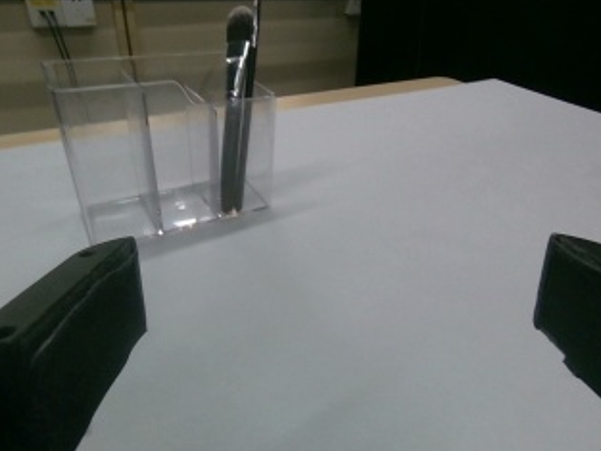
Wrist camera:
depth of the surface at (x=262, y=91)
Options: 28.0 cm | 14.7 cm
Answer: 28.0 cm
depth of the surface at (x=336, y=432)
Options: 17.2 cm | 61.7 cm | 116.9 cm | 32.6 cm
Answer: 17.2 cm
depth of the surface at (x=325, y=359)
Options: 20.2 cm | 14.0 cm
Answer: 20.2 cm
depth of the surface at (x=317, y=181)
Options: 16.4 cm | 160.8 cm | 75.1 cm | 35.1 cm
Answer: 35.1 cm
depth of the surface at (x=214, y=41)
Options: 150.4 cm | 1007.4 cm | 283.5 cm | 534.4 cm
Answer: 150.4 cm
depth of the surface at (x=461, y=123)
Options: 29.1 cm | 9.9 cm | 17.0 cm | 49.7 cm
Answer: 49.7 cm
